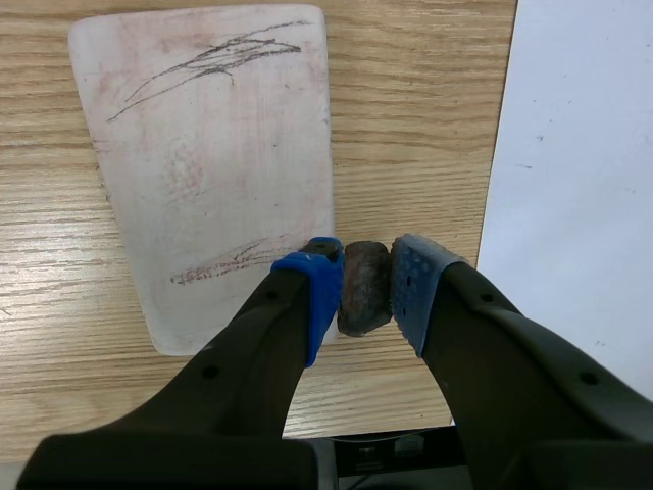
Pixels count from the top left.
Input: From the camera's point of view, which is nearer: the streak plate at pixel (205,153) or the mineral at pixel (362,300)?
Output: The streak plate.
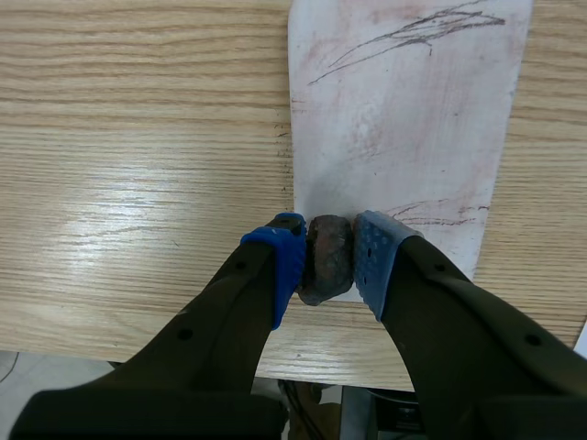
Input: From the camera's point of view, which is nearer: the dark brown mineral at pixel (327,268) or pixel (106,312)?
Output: The dark brown mineral at pixel (327,268).
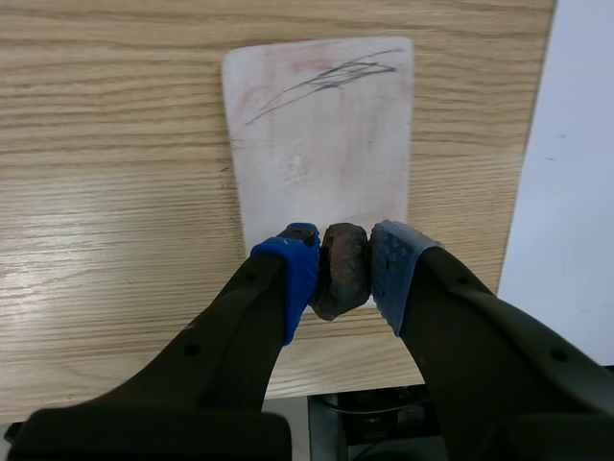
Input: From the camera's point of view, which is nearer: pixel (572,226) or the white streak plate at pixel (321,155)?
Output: The white streak plate at pixel (321,155).
